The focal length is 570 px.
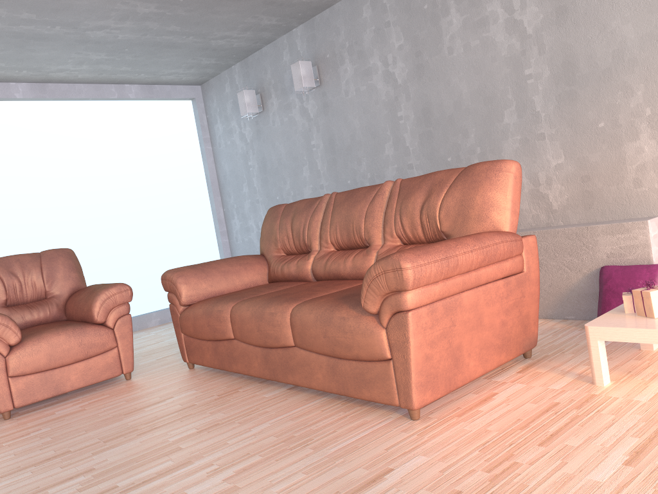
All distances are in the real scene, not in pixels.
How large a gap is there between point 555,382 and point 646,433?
58cm

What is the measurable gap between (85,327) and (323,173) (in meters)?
2.37

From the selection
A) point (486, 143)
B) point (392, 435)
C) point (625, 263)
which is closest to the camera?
point (392, 435)

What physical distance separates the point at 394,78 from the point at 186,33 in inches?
69.9

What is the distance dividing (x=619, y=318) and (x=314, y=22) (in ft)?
11.6

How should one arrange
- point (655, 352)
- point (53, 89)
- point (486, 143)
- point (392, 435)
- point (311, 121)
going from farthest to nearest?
point (53, 89) > point (311, 121) > point (486, 143) > point (655, 352) > point (392, 435)

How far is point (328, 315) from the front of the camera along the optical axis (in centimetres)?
244

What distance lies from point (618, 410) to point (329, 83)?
352 cm

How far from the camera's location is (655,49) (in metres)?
2.89

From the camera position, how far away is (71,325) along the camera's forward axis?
350cm

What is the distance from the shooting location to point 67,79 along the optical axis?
17.4 ft

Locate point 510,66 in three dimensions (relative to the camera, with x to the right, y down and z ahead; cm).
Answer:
(111, -111, 350)

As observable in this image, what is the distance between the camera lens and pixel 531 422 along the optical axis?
200 centimetres

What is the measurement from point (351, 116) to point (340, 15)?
0.79 m

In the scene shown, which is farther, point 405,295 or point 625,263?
point 625,263

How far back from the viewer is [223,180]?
6290 mm

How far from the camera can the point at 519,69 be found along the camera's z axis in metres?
3.46

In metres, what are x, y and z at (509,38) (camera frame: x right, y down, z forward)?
(1.10, -1.27, 3.47)

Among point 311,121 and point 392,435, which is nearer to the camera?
point 392,435

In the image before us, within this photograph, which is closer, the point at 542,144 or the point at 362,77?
the point at 542,144

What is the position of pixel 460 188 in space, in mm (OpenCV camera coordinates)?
(629, -278, 2727)

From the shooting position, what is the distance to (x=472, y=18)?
11.9ft

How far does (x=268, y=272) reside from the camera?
3858mm
